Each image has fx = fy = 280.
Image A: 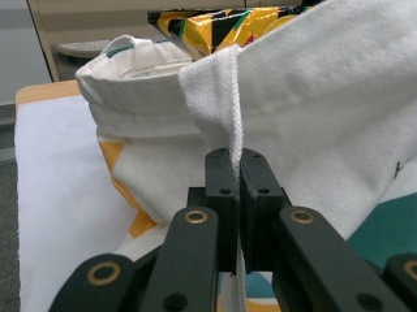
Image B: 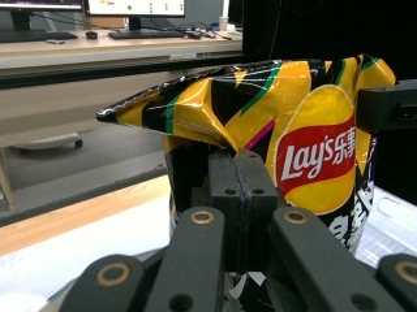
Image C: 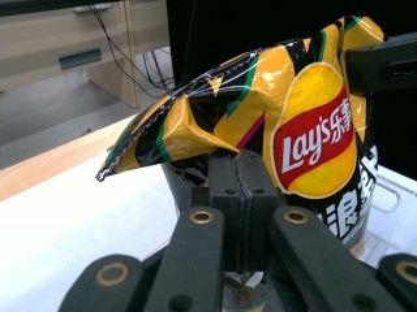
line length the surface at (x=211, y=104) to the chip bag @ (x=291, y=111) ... 3.8 centimeters
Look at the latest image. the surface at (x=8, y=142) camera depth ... 142.0 centimeters
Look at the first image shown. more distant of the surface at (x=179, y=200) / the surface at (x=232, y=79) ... The surface at (x=179, y=200)
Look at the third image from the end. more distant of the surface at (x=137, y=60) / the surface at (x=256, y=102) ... The surface at (x=137, y=60)
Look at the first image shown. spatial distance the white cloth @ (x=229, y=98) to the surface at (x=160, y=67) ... 19.7 centimeters
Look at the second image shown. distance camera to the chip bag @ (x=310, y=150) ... 15.7 centimeters
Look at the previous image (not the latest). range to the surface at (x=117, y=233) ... 47.4 centimeters
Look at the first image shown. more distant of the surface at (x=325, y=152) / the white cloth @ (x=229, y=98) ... The surface at (x=325, y=152)
